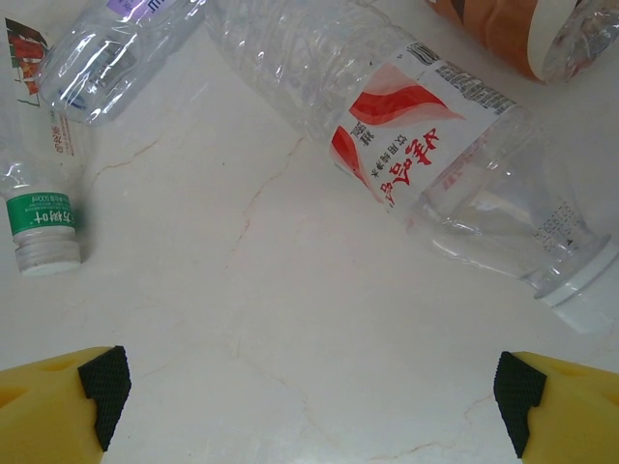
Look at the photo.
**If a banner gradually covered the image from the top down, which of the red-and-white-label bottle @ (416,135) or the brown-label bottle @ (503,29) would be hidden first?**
The brown-label bottle

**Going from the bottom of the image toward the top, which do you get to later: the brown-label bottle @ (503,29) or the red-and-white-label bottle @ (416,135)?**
The brown-label bottle

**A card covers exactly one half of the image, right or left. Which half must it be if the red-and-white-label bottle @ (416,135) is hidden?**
Right

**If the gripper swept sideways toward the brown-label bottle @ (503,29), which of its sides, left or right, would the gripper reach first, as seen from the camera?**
Left

